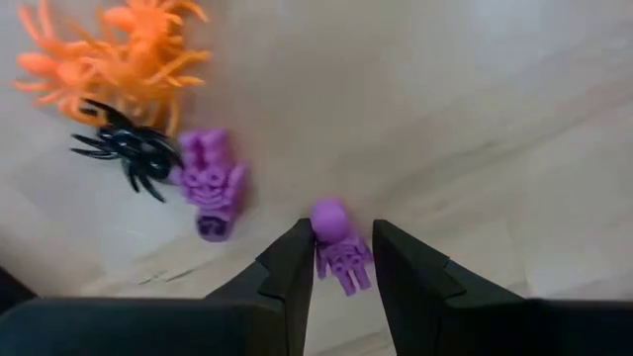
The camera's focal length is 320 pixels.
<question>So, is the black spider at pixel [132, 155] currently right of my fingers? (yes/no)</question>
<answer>No.</answer>
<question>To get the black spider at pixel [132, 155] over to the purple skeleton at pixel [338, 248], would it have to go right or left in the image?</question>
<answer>right</answer>
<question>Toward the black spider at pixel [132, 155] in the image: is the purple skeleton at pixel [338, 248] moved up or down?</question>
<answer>up</answer>
